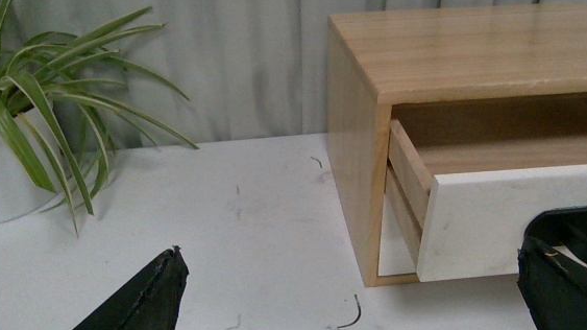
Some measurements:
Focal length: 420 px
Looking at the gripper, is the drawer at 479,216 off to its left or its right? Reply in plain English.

Should be right.

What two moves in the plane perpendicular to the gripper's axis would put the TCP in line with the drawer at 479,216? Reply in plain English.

Shift 3.7 inches right and 3.3 inches down.

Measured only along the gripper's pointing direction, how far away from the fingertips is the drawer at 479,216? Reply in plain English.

4.5 inches.

